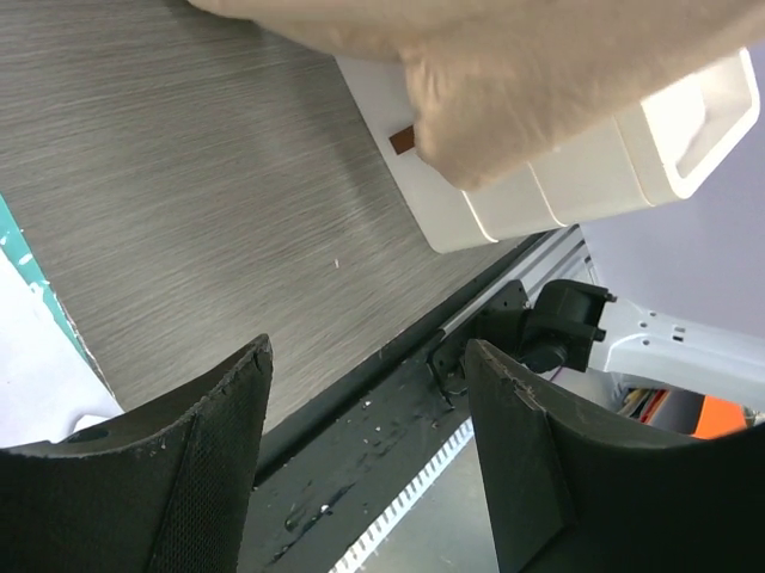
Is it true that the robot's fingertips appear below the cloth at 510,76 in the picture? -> Yes.
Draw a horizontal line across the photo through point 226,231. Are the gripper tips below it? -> Yes.
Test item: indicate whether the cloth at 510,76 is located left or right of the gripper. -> Going by the photo, right.
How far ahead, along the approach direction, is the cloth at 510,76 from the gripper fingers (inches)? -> 8.4 in in the pointing direction.
